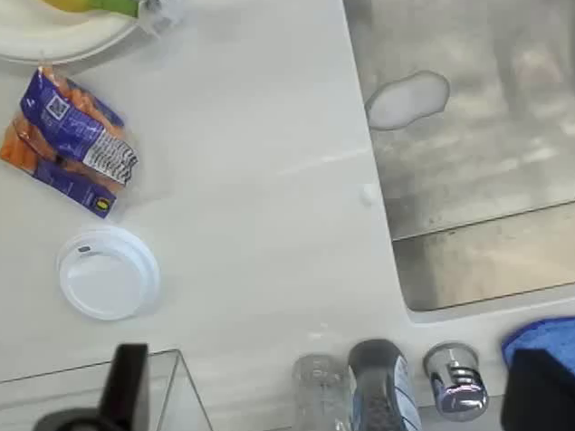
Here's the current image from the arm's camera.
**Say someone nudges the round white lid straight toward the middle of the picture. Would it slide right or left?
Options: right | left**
right

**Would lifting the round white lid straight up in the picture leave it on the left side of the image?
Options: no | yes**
yes

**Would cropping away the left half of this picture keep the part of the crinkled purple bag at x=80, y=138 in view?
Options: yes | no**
no

